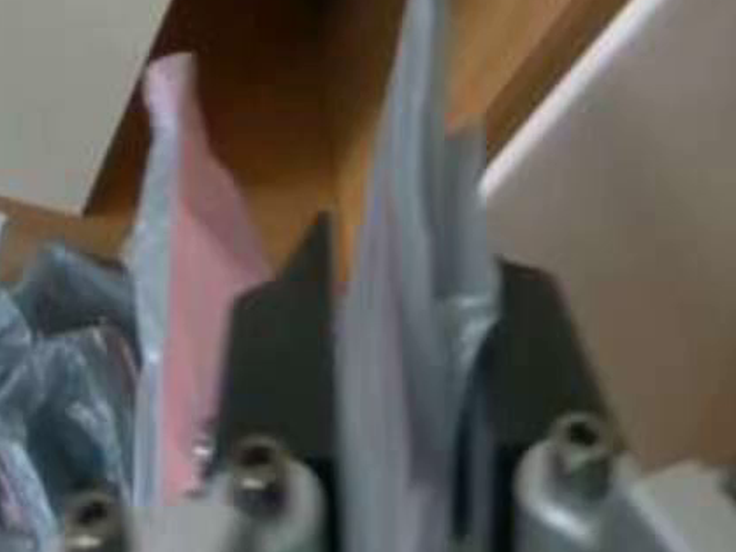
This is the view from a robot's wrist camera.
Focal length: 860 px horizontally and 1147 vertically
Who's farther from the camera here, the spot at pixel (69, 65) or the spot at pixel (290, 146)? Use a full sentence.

Of the spot at pixel (69, 65) and the spot at pixel (290, 146), the one farther from the camera is the spot at pixel (290, 146).

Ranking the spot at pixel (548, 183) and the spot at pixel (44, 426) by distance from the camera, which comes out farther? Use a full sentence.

Checking the spot at pixel (548, 183) against the spot at pixel (44, 426), the farther from the camera turns out to be the spot at pixel (44, 426).

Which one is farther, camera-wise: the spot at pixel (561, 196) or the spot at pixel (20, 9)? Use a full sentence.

Given the spot at pixel (561, 196) and the spot at pixel (20, 9), the farther one from the lens is the spot at pixel (20, 9).

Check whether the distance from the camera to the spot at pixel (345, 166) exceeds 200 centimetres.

No

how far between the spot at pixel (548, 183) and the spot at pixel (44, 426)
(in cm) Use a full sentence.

The direct distance between the spot at pixel (548, 183) and the spot at pixel (44, 426) works out to 80.8 centimetres.

